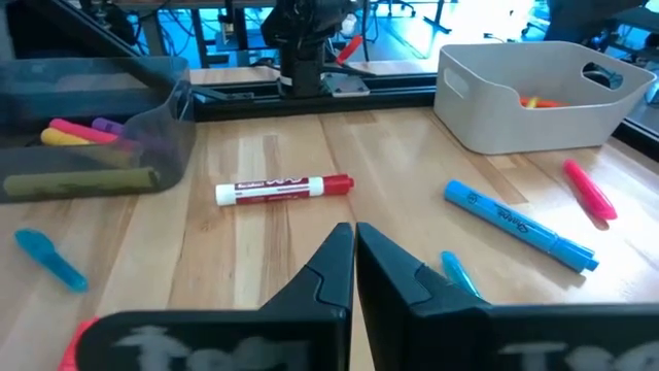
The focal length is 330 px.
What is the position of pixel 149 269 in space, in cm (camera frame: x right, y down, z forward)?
(-12.8, 6.2, 24.0)

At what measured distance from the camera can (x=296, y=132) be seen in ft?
1.314

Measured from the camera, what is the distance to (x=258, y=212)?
289 millimetres

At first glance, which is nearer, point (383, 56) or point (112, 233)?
point (112, 233)

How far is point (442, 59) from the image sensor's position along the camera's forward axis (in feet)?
1.300

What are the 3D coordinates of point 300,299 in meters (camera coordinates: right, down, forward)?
(-0.005, 0.021, 0.061)

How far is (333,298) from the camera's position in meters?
0.061

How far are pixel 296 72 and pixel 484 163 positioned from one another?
0.786 feet

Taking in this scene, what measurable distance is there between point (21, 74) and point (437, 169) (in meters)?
0.440

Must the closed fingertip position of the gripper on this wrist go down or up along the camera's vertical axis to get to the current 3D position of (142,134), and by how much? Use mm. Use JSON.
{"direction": "up", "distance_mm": 57}

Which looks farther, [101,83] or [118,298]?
[101,83]

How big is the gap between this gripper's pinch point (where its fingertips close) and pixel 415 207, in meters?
0.202

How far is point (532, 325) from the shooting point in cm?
3.5

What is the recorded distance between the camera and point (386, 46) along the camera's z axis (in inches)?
125.13

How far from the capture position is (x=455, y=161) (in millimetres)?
359

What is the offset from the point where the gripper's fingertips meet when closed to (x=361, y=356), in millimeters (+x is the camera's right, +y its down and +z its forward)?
(10, 83, 87)

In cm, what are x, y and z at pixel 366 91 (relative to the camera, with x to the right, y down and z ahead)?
(5.1, -11.9, 43.8)

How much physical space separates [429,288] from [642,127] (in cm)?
48.2

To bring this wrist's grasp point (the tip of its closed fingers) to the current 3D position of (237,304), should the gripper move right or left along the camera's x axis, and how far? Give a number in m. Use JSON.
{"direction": "left", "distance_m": 0.070}

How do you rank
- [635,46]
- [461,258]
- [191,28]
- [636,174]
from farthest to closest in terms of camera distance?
1. [635,46]
2. [191,28]
3. [636,174]
4. [461,258]

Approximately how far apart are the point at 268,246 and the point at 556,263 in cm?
22.0

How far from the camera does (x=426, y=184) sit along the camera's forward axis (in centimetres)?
32.5

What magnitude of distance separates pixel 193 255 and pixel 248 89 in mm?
268

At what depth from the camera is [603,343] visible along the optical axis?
1.43 inches

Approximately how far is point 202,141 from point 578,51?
1.578 ft

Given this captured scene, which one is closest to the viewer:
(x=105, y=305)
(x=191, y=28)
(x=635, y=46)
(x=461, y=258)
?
(x=105, y=305)

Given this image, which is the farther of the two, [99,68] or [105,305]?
[99,68]
